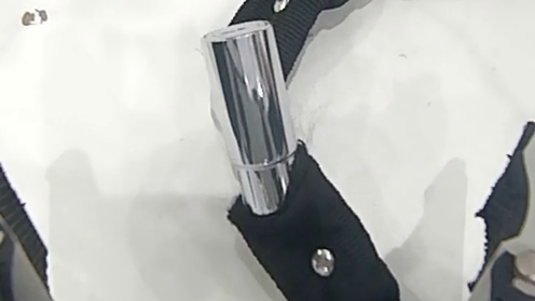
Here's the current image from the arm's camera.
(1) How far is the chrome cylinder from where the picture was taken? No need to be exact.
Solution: 13 centimeters
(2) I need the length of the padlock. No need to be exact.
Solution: I don't see a padlock.
